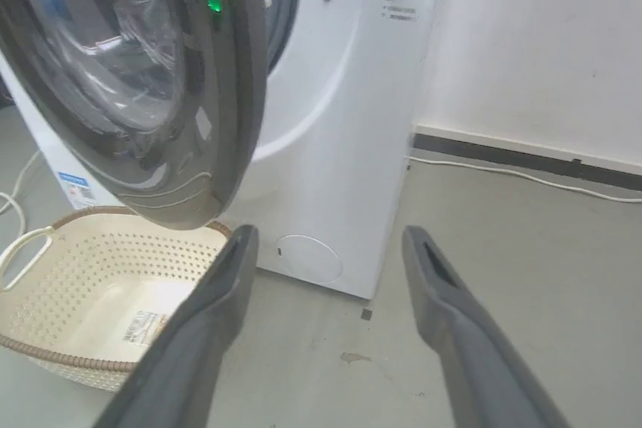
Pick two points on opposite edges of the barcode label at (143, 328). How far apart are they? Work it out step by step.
Actual span ≈ 5.2 cm
Edge pixels: (135, 343), (152, 312)
Apparent span = sqrt((152 - 135)^2 + (343 - 312)^2) = 35 px
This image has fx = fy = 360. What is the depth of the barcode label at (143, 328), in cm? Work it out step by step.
Depth = focal length * actual span / apparent span = 360 * 5.2 / 35 = 53.5 cm
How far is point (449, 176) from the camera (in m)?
0.895
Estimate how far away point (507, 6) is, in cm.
70.9
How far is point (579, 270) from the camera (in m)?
0.679
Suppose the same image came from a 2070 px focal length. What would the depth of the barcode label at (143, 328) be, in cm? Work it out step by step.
Depth = focal length * actual span / apparent span = 2070 * 5.2 / 35 = 307.5 cm
